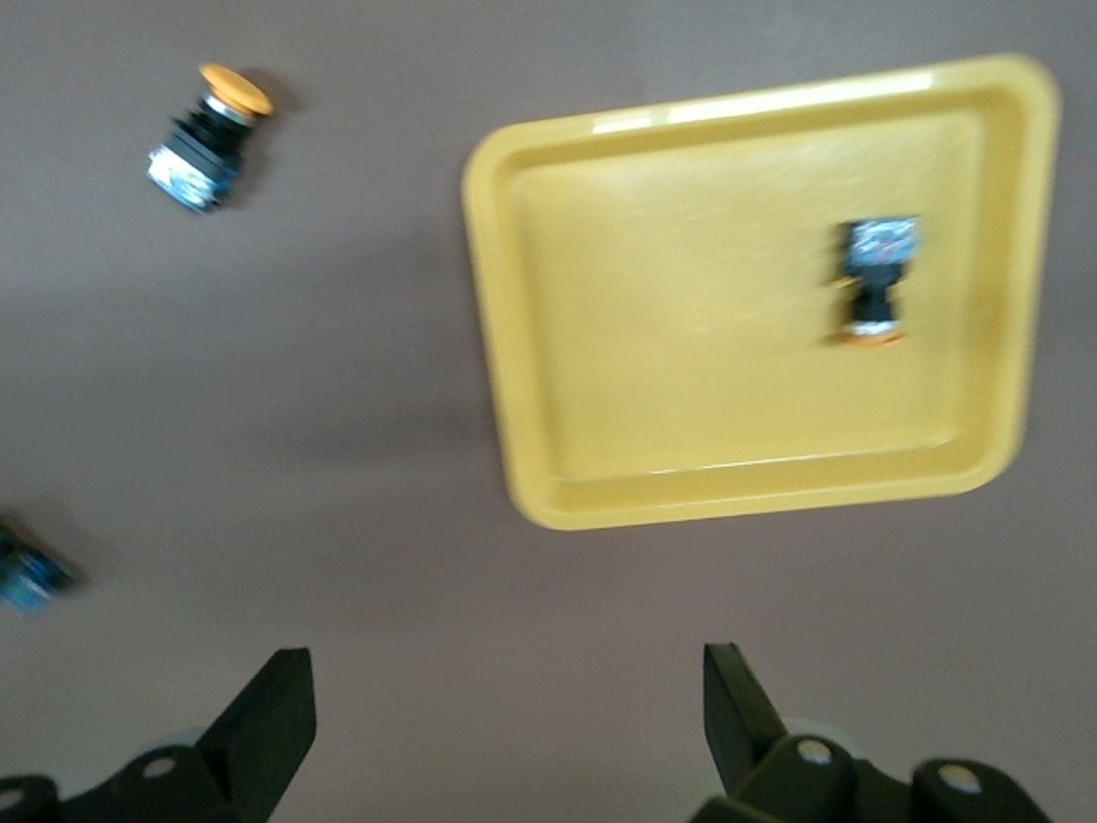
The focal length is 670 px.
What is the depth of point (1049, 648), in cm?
50.7
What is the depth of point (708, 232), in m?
0.41
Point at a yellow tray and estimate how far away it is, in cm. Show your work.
Position in the image: (657, 256)
Edges: (488, 343), (1041, 265)
Apparent size = √((1041 - 488)² + (343 - 265)²) = 558 px
Real size ≈ 33.5 cm
Distance = focal length × real size / apparent size = 670 × 33.5 / 558 = 40.2 cm
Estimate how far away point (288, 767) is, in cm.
13.6
